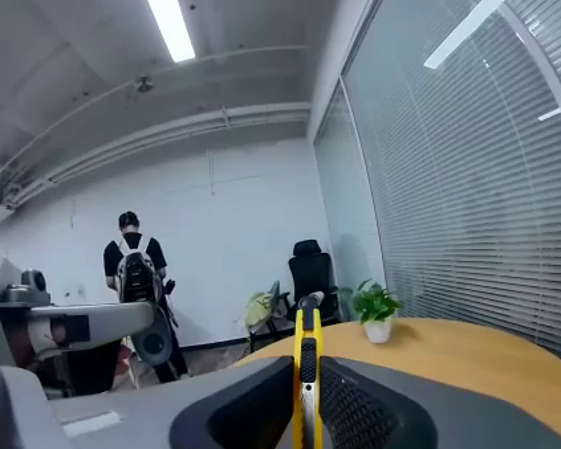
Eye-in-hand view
Q1. Not the pixel distance, the real one: how far is the spot at (389, 213) from the spot at (185, 254)? No need to be exact. Tell me briefly.
A1. About 2.4 m.

Q2. At what distance from the camera does the spot at (234, 286) appear? No need to be exact. Tell me briefly.
A2. Maybe 2.4 m.

Q3. Pick the farther one: the spot at (283, 318) or the spot at (175, 142). Tell me briefly.
A3. Farther: the spot at (175, 142)

Q4. Camera-wise, the spot at (389, 213) or the spot at (185, 254), which is closer? Tell me briefly.
A4. The spot at (389, 213) is closest.

